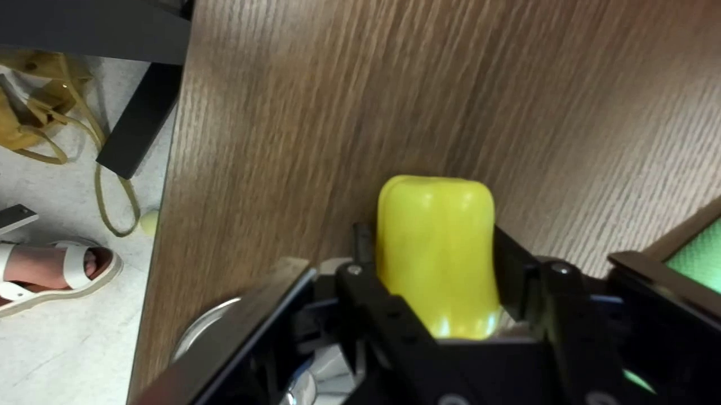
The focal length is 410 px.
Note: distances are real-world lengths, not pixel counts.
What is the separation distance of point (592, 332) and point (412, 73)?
11.5cm

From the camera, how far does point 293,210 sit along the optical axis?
7.12 inches

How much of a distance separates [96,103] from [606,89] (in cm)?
88.7

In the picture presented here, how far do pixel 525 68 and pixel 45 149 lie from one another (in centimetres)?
95.2

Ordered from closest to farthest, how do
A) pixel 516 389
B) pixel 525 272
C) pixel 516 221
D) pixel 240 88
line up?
pixel 516 389
pixel 525 272
pixel 240 88
pixel 516 221

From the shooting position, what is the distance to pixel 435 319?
14.8 cm

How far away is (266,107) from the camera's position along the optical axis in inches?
6.61

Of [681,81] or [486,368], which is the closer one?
[486,368]

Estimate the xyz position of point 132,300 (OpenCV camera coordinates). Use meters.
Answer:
(-0.531, 0.226, 0.962)

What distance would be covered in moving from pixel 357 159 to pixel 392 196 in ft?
0.092

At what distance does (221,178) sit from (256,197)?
0.054 ft

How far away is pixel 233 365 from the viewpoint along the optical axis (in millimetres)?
85

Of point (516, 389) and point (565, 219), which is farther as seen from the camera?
point (565, 219)

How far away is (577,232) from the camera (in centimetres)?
18.9

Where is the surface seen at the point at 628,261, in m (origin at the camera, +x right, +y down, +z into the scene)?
(0.080, 0.017, 0.124)

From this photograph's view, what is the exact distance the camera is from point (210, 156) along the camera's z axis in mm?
173

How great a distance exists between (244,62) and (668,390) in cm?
17.0

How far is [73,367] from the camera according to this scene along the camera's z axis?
100.9cm

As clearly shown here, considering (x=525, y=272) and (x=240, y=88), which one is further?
(x=240, y=88)

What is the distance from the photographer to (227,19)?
158 millimetres

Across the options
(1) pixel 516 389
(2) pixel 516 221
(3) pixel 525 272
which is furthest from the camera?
(2) pixel 516 221

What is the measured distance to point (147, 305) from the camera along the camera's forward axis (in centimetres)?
19.0

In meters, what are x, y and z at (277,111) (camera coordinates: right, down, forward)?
(-0.034, -0.038, 0.169)
